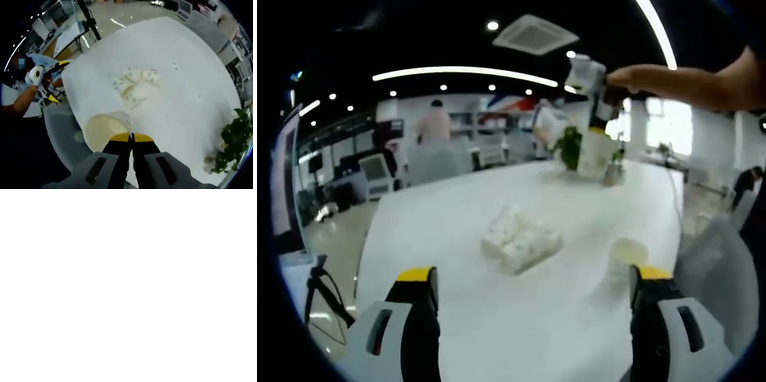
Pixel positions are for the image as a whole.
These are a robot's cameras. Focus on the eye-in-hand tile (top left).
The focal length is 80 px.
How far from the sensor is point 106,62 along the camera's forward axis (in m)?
0.428

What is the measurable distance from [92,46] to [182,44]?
64.5 centimetres

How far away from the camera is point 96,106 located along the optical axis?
1.233 feet

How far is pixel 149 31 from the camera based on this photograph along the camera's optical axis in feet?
1.542

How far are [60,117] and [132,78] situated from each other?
1.435 feet

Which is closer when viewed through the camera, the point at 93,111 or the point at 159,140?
the point at 159,140

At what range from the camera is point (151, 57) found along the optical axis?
41.3 centimetres

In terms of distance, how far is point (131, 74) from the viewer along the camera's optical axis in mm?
336

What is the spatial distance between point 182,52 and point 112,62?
0.440m

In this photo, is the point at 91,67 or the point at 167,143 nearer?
the point at 167,143

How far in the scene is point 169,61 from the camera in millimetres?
400

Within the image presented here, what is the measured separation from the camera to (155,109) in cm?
35.3

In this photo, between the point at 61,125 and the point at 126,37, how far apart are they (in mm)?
662

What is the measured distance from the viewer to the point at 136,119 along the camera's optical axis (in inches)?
13.72

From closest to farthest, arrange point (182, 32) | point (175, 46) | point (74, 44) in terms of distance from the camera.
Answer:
point (175, 46) → point (182, 32) → point (74, 44)

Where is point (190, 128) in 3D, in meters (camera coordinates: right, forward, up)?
(0.296, 0.314, -0.166)

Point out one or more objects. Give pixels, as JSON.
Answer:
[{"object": "black tripod", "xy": [88, 18]}, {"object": "small potted plant", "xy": [233, 147]}, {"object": "cream paper cup", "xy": [105, 129]}]

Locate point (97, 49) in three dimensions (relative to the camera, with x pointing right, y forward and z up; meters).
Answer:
(-0.222, 0.462, 0.308)
